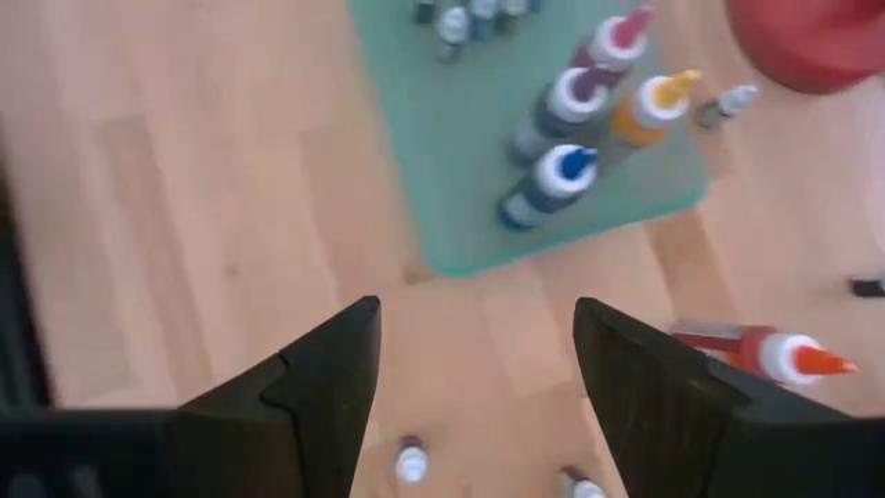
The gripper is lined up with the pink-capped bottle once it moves 84 millimetres right and 72 millimetres up.
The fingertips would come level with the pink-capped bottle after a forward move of 180 millimetres.
